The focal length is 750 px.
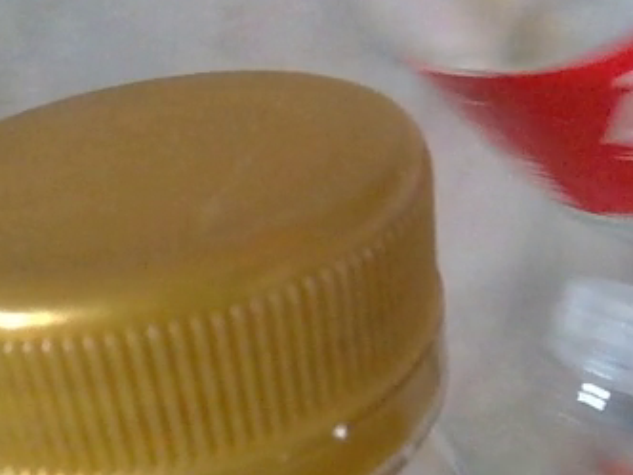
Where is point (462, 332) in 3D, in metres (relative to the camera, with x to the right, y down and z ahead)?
(0.033, 0.022, 0.174)

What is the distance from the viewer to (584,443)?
0.237m

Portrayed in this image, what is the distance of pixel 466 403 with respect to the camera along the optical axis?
0.185 metres

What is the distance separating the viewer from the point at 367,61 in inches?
5.13

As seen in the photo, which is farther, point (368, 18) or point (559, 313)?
point (559, 313)

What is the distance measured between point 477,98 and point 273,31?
34 mm

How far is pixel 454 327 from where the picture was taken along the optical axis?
0.171 m

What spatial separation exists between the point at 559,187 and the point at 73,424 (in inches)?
3.56

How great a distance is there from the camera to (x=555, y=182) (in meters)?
0.120

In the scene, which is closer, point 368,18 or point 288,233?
point 288,233

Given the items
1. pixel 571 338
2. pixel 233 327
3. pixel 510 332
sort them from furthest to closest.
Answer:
pixel 510 332, pixel 571 338, pixel 233 327

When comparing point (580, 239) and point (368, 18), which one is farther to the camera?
point (580, 239)

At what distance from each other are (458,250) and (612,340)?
0.036 meters

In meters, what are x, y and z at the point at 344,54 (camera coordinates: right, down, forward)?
(0.004, -0.031, 0.126)

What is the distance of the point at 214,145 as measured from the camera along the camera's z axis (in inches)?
2.75

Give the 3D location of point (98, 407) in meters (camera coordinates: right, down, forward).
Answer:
(-0.016, 0.012, 0.053)

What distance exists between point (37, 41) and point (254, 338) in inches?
2.31

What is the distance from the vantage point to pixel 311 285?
2.16 inches

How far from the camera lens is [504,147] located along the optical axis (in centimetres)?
11.8

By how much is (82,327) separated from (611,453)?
232 millimetres

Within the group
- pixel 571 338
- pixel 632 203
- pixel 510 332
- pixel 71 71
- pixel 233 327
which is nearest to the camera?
pixel 233 327

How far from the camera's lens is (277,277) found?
0.177 ft

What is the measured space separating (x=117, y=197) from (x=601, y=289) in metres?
0.132
